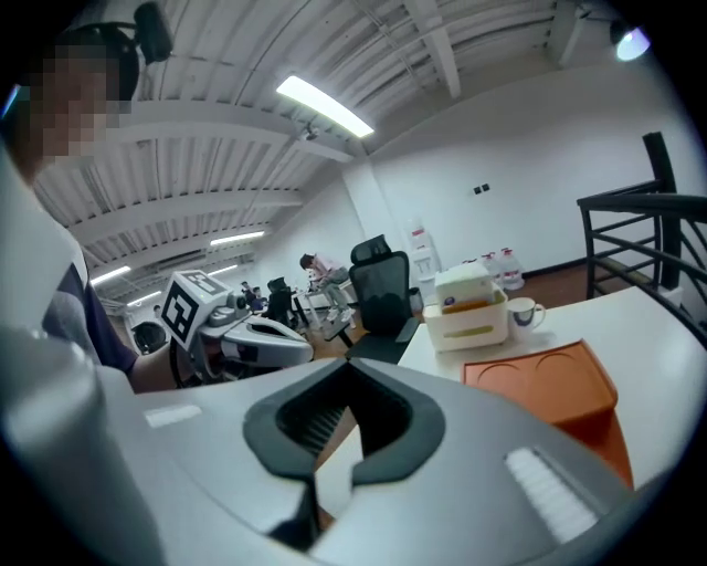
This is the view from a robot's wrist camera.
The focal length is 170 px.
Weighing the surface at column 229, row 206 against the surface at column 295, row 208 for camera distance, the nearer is the surface at column 229, row 206.
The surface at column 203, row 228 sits 2.8 meters from the camera.
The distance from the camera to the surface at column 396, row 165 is 2.2 meters.
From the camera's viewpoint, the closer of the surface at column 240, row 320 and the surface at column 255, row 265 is the surface at column 240, row 320.
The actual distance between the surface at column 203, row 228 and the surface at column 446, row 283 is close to 4.3 meters.
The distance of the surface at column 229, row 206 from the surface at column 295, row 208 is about 1.6 meters.
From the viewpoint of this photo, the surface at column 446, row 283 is 0.4 meters away.
